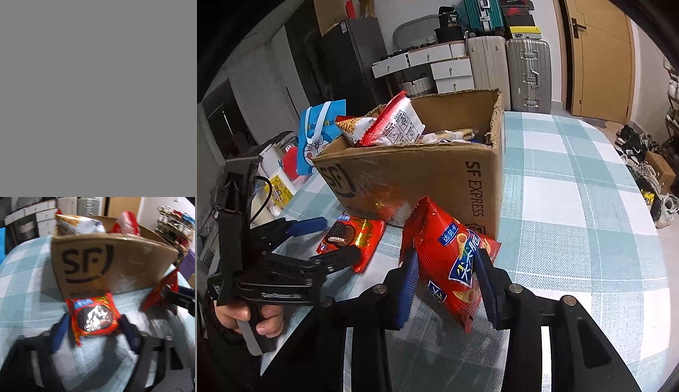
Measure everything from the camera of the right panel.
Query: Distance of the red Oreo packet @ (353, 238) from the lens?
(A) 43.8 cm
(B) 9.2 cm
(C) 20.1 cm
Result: C
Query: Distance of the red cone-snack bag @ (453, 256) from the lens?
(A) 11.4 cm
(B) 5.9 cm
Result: A
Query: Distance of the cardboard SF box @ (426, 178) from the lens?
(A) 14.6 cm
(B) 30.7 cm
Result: A
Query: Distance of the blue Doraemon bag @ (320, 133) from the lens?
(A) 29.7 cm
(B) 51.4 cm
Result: B
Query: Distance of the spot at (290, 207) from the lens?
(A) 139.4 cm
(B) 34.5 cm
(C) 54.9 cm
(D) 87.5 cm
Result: B
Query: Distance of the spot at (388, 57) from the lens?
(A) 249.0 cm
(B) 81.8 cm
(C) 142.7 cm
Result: C
